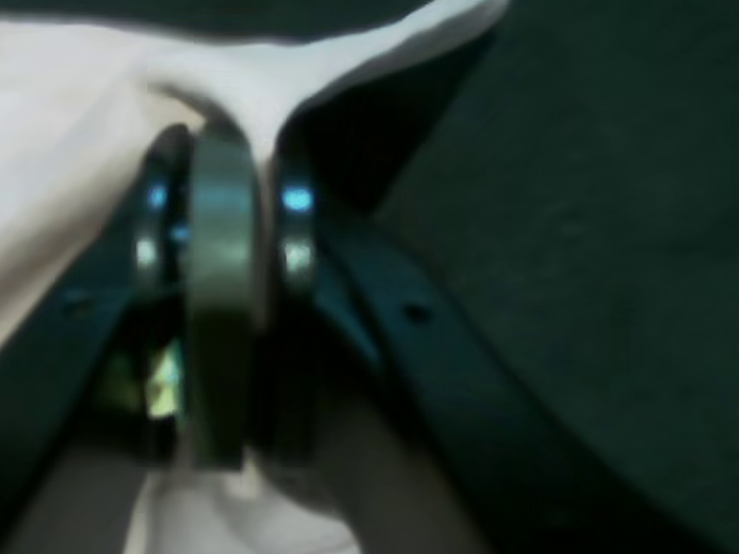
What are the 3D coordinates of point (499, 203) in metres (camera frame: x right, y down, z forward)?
(0.029, -0.017, 0.189)

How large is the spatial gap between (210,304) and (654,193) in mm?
133

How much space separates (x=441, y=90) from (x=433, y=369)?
0.126 m

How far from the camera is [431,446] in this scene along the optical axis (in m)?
0.067

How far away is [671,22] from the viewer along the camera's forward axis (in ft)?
0.635

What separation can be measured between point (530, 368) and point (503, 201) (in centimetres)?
3.8

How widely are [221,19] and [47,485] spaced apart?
153mm

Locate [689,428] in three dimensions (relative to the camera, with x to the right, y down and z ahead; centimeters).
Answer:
(6.8, 3.3, 18.7)

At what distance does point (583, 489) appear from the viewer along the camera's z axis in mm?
65

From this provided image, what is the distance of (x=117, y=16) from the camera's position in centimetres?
18.9

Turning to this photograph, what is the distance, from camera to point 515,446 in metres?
0.068

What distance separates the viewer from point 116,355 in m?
0.076

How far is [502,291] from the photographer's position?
0.615 feet

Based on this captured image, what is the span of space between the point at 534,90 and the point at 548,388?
0.068 m

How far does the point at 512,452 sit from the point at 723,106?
0.151m

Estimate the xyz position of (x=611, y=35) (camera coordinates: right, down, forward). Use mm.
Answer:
(55, -56, 193)

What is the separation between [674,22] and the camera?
0.194m

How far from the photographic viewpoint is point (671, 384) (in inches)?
7.37
